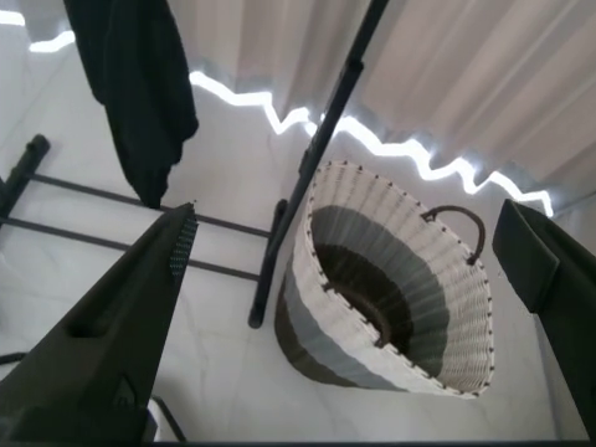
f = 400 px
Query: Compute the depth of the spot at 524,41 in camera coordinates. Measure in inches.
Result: approximately 42.6 in
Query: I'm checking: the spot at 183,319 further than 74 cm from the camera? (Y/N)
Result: Y
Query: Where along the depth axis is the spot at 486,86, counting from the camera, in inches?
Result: approximately 48.3 in
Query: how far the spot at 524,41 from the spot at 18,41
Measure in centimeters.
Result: approximately 156.1 cm
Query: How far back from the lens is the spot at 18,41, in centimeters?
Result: approximately 132.1 cm
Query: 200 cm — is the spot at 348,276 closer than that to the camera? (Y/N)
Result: Y
